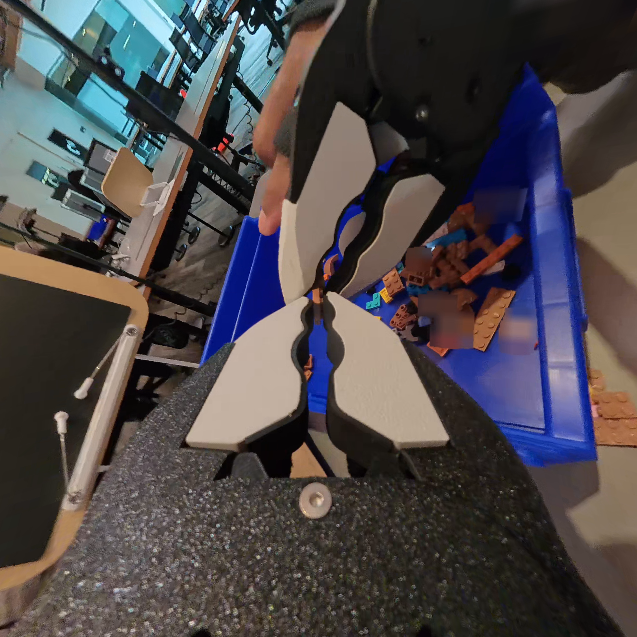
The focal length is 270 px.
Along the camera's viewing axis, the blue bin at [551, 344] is 5.3 in out.
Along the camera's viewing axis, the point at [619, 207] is 8.3 in out.
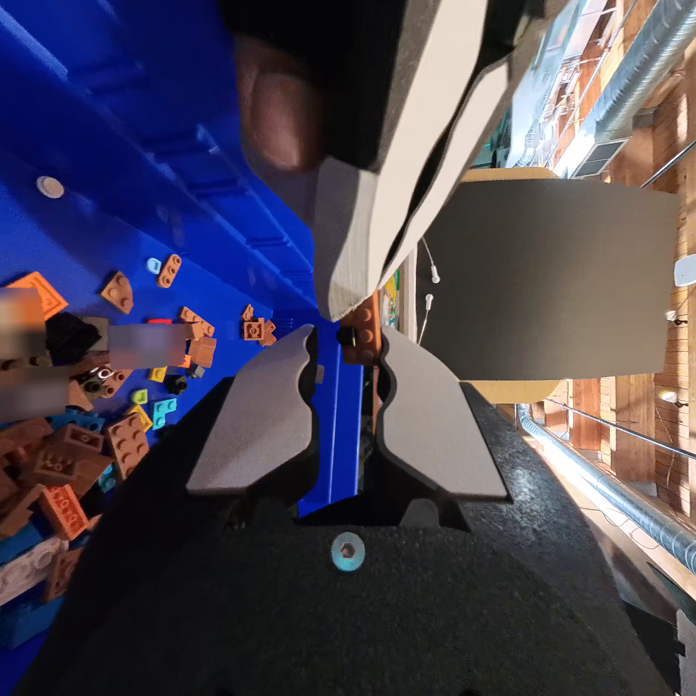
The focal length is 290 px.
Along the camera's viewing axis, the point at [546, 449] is 188.9 in out.
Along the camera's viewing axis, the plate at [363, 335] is 4.4 in out.
